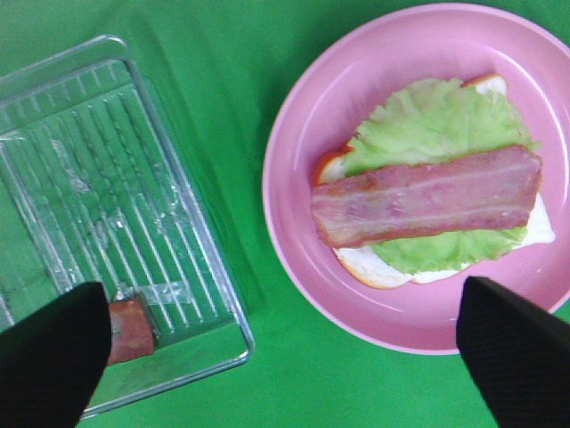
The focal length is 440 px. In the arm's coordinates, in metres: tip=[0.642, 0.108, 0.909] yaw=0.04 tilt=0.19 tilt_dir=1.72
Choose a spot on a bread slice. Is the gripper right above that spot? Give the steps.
Bread slice: at (361, 262)
Where the gripper would land: (283, 201)
Gap right in the image ≈ 0.050 m
Gap up in the image ≈ -0.037 m
Image right, in the arm's axes = (cos(yaw), sin(yaw)) = (cos(0.04), sin(0.04)) = (0.999, 0.040)
Image up, in the arm's axes = (-sin(yaw), cos(yaw)) = (-0.040, 0.999)
Move = gap right · image right + gap up · image up = 0.050 · (0.999, 0.040) + (-0.037) · (-0.040, 0.999) = (0.051, -0.035) m
Target = tip + move = (0.642, 0.108) + (0.051, -0.035) = (0.693, 0.073) m
Distance to move = √(0.051² + (-0.035)²) = 0.062 m
Lined up (within 0.02 m)? 0.062 ≥ 0.02, so no
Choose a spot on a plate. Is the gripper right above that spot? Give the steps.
Plate: at (448, 40)
Where the gripper would land: (283, 201)
Gap right in the image ≈ 0.095 m
Gap up in the image ≈ 0.099 m
Image right, in the arm's axes = (cos(yaw), sin(yaw)) = (cos(0.04), sin(0.04)) = (0.999, 0.040)
Image up, in the arm's axes = (-sin(yaw), cos(yaw)) = (-0.040, 0.999)
Move = gap right · image right + gap up · image up = 0.095 · (0.999, 0.040) + 0.099 · (-0.040, 0.999) = (0.091, 0.103) m
Target = tip + move = (0.642, 0.108) + (0.091, 0.103) = (0.733, 0.211) m
Distance to move = √(0.091² + 0.103²) = 0.137 m
Lined up (within 0.02 m)? 0.137 ≥ 0.02, so no
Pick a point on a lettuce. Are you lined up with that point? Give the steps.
Lettuce: at (436, 120)
Where the gripper would land: (283, 201)
Gap right in the image ≈ 0.088 m
Gap up in the image ≈ 0.053 m
Image right, in the arm's axes = (cos(yaw), sin(yaw)) = (cos(0.04), sin(0.04)) = (0.999, 0.040)
Image up, in the arm's axes = (-sin(yaw), cos(yaw)) = (-0.040, 0.999)
Move = gap right · image right + gap up · image up = 0.088 · (0.999, 0.040) + 0.053 · (-0.040, 0.999) = (0.086, 0.056) m
Target = tip + move = (0.642, 0.108) + (0.086, 0.056) = (0.728, 0.164) m
Distance to move = √(0.086² + 0.056²) = 0.103 m
Lined up (within 0.02 m)? 0.103 ≥ 0.02, so no
